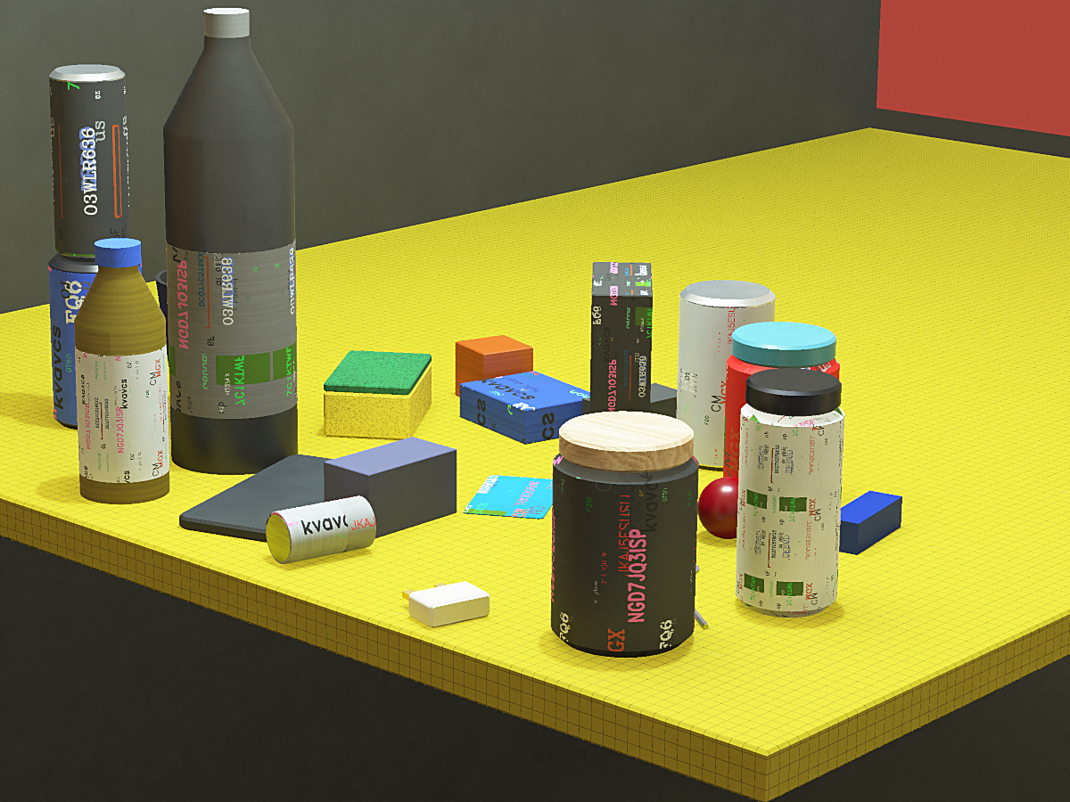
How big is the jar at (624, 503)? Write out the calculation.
Real size ≈ 14.1 cm
Edges: (620, 657), (627, 412)
Apparent size = √((627 − 620)² + (657 − 412)²) = 245 px
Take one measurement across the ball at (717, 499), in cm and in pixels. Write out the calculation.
Real size ≈ 3.7 cm
Edges: (717, 478), (717, 536)
Apparent size = 536 − 478 = 58 px
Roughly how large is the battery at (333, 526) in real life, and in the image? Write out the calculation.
Real size ≈ 6.9 cm
Edges: (266, 540), (375, 518)
Apparent size = √((375 − 266)² + (540 − 518)²) = 111 px
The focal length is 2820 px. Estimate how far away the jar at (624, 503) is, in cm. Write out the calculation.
Distance = focal length × real size / apparent size = 2820 × 14.1 / 245 = 162.3 cm
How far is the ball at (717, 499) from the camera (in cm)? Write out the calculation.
Distance = focal length × real size / apparent size = 2820 × 3.7 / 58 = 179.9 cm
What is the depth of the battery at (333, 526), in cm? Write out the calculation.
Distance = focal length × real size / apparent size = 2820 × 6.9 / 111 = 175.3 cm
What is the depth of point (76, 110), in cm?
196.8
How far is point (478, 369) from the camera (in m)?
2.09
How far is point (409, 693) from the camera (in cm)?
283.6
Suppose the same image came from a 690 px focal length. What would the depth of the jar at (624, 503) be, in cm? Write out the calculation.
Distance = focal length × real size / apparent size = 690 × 14.1 / 245 = 39.7 cm
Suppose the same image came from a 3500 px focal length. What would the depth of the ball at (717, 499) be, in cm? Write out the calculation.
Distance = focal length × real size / apparent size = 3500 × 3.7 / 58 = 223.3 cm
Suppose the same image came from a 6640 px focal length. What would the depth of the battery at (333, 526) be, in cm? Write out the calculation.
Distance = focal length × real size / apparent size = 6640 × 6.9 / 111 = 412.8 cm
